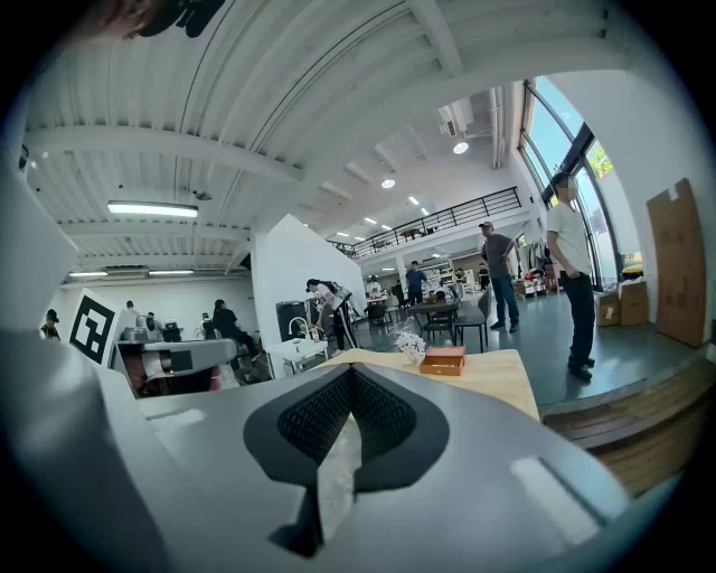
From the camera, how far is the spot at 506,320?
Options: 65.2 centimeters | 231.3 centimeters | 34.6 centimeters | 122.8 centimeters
231.3 centimeters
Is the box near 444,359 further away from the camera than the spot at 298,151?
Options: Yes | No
No
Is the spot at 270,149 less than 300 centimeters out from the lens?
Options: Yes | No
Yes
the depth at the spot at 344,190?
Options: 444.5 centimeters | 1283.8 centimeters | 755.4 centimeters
755.4 centimeters
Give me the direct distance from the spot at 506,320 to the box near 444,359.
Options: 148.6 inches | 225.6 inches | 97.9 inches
97.9 inches
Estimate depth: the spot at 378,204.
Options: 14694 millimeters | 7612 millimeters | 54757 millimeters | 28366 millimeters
7612 millimeters
